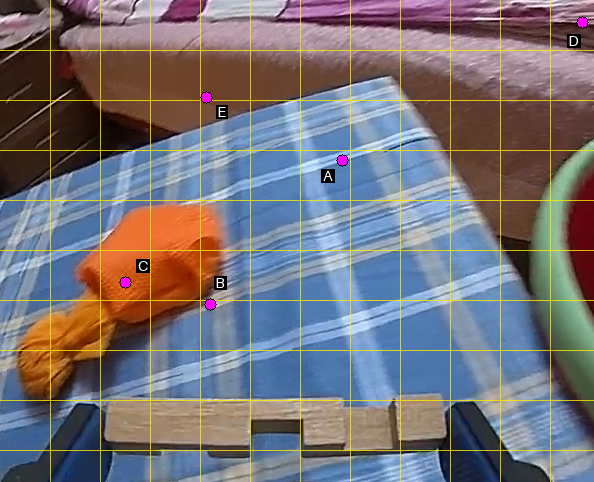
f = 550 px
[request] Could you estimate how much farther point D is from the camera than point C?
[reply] About 0.302 m.
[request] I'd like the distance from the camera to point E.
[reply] The camera is 1.200 m from point E.
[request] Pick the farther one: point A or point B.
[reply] It would be point A.
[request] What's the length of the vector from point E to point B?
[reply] It's about 0.981 m.
